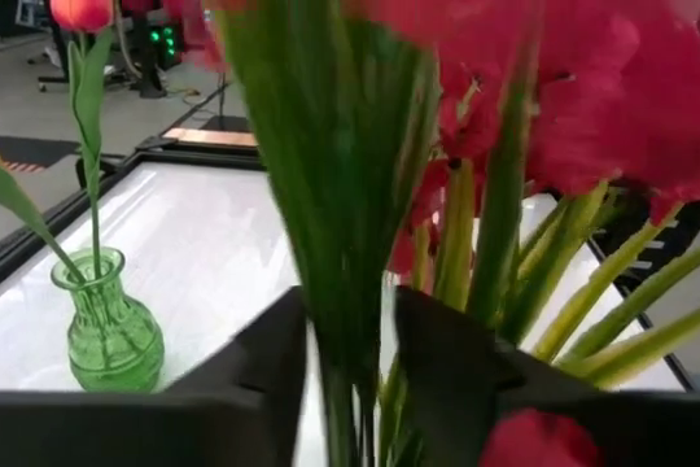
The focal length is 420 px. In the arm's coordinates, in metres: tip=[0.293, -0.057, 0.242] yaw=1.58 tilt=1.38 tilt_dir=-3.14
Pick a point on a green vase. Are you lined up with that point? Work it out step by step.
Green vase: pixel (114, 335)
Spot straight below the gripper: (350, 310)
Gap right in the picture: about -0.157 m
Gap up in the picture: about 0.154 m (as if seen from straight overhead; perspective puts the point's pixel below the landing spot)
Picture right, in the arm's axes = (cos(yaw), sin(yaw)) = (cos(1.58), sin(1.58)) = (-0.009, 1.000)
Picture up, in the arm's axes = (-sin(yaw), cos(yaw)) = (-1.000, -0.009)
Move = gap right * picture right + gap up * picture up = -0.157 * (-0.009, 1.000) + 0.154 * (-1.000, -0.009) = (-0.153, -0.158) m
New position = tip + move = (0.293, -0.057) + (-0.153, -0.158) = (0.140, -0.215) m
Length of the move = sqrt((-0.153)^2 + (-0.158)^2) = 0.220 m
Lined up (within 0.02 m)? 0.220 >= 0.02, so no
